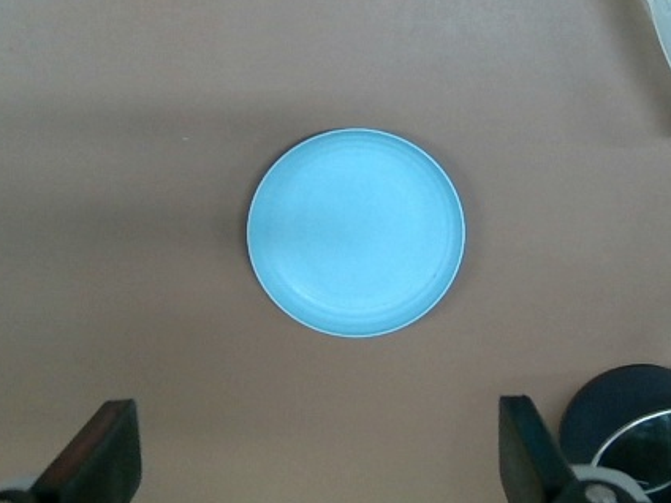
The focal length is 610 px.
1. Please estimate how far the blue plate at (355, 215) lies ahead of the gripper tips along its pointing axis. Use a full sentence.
Along the tool axis, the blue plate at (355, 215) sits beyond the tool tip by 0.413m.
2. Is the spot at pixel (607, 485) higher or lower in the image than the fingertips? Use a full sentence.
In the image, the spot at pixel (607, 485) appears lower than the fingertips.
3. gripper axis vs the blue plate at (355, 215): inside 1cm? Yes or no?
no
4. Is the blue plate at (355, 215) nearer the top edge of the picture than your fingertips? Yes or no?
Yes.
